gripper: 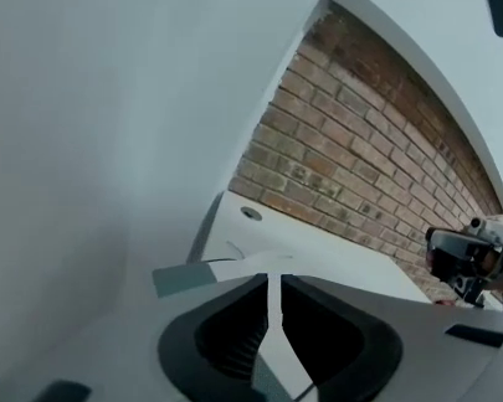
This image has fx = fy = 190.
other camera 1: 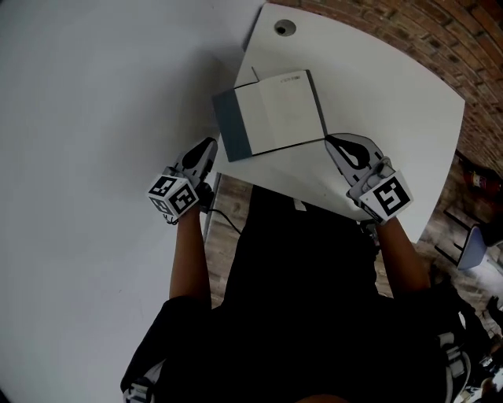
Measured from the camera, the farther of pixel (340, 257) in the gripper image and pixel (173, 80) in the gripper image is pixel (340, 257) in the gripper image.
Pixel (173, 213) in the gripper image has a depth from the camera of 15.6 inches.
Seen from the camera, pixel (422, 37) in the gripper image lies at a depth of 10.7 inches.
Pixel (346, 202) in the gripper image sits 24.6 inches from the camera.
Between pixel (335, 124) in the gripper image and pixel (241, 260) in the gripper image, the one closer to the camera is pixel (241, 260) in the gripper image.
